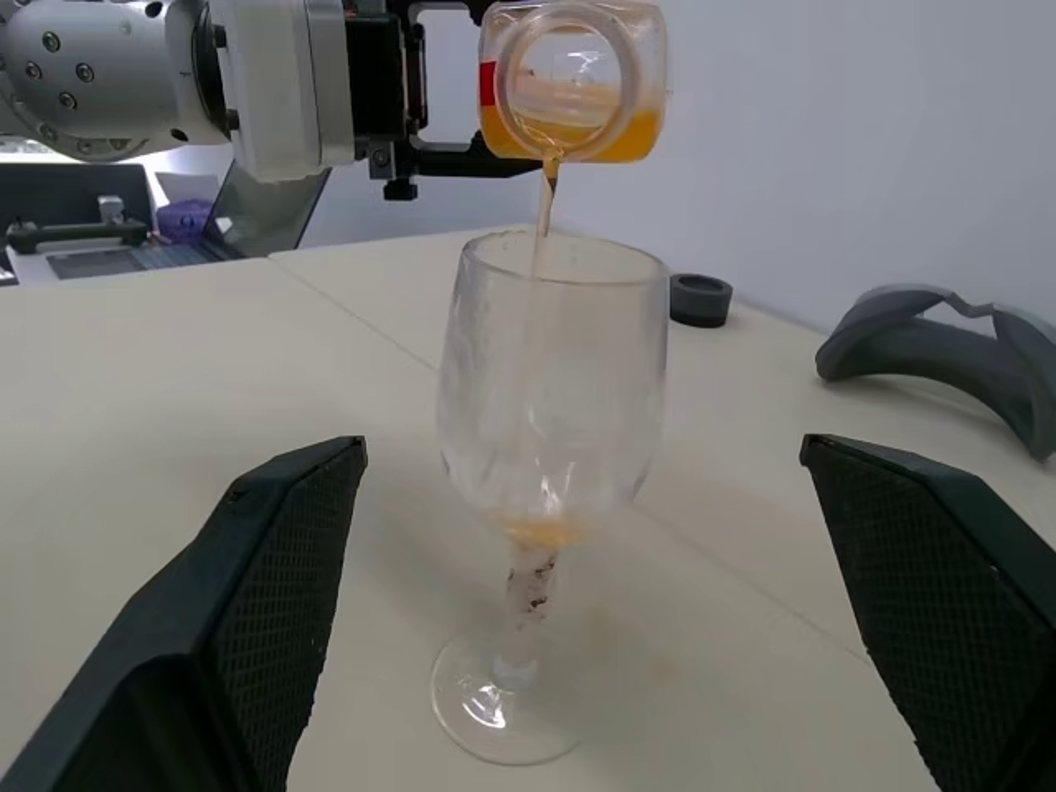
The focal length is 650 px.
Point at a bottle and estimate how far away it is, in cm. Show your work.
Location: (573, 70)
Endpoints: (480, 81), (665, 81)
Apparent size = 665 - 480 = 185 px
Real size ≈ 5.8 cm
Depth = focal length * real size / apparent size = 650 * 5.8 / 185 = 20.4 cm
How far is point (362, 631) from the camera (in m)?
0.272
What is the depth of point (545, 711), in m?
0.247
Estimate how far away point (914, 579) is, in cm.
7.5
